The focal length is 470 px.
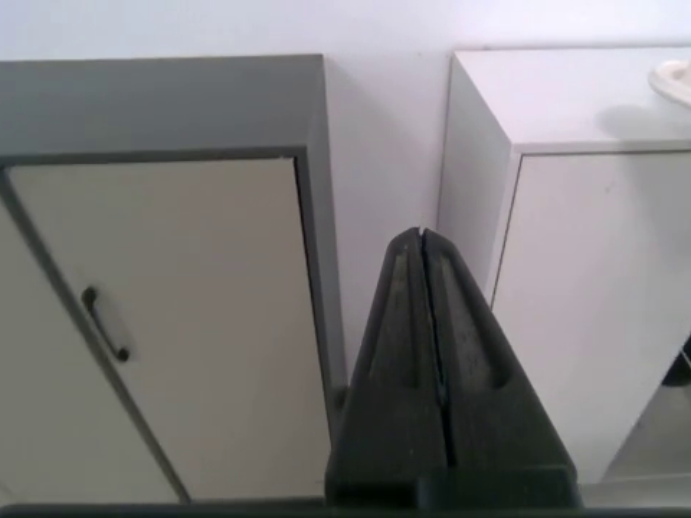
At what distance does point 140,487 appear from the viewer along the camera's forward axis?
0.69 m

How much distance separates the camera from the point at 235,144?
378 mm

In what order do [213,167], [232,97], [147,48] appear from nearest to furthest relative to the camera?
[213,167] < [232,97] < [147,48]

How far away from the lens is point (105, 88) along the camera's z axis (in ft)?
1.65

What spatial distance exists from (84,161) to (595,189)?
16.25 inches

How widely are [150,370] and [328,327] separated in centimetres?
20.1

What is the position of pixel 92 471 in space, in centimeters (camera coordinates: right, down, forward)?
(-34.4, 29.1, 66.7)

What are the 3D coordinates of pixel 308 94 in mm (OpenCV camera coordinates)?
(-34, -160, 464)

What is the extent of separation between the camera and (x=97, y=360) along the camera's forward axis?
1.720ft

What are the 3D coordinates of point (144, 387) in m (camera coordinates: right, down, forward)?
(-0.227, 0.147, 0.555)

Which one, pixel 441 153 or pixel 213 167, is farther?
pixel 441 153

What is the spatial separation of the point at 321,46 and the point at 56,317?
41.2cm

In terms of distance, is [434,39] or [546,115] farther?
[434,39]

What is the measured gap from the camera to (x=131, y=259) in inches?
17.35

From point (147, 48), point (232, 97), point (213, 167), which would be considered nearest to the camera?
point (213, 167)

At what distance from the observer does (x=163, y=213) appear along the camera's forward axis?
0.41 metres

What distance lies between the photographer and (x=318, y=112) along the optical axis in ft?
1.58

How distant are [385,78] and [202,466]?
575 millimetres

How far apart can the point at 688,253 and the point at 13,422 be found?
768 millimetres

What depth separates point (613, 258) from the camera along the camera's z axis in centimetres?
42.6

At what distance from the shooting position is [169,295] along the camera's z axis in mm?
468

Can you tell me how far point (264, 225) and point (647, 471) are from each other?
733mm

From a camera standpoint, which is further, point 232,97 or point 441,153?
point 441,153
